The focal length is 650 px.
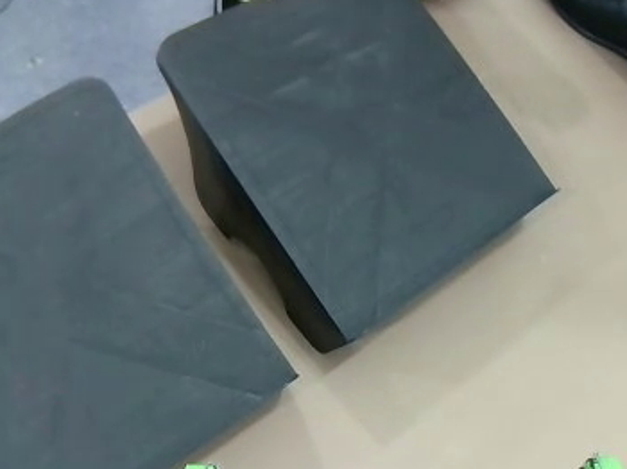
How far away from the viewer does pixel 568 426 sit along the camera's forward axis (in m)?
0.457

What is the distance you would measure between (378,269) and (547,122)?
0.278m

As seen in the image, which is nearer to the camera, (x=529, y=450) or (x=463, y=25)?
(x=529, y=450)

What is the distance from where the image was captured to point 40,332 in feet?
1.231

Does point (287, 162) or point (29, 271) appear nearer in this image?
point (29, 271)

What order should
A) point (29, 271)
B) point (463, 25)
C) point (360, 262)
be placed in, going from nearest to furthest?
1. point (29, 271)
2. point (360, 262)
3. point (463, 25)

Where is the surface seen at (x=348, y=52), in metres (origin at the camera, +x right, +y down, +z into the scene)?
(0.024, -0.138, 0.479)

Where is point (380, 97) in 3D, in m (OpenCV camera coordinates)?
(0.048, -0.102, 0.474)

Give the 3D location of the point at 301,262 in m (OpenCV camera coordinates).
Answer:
(-0.008, 0.018, 0.425)

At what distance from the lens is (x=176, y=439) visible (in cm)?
37.8

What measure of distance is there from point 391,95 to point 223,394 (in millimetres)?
248

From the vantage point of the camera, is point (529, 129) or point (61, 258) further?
point (529, 129)

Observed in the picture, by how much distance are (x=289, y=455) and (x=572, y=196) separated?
1.119 ft

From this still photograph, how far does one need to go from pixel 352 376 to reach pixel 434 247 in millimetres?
112

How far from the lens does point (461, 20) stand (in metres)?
0.653

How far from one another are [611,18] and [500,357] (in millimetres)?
388

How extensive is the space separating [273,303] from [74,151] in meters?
0.184

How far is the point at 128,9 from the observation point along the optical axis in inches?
73.59

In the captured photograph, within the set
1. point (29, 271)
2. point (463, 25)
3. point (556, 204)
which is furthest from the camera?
point (463, 25)

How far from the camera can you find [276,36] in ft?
1.532

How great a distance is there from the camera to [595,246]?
536mm

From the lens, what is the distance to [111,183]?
1.344 feet

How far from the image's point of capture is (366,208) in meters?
0.447
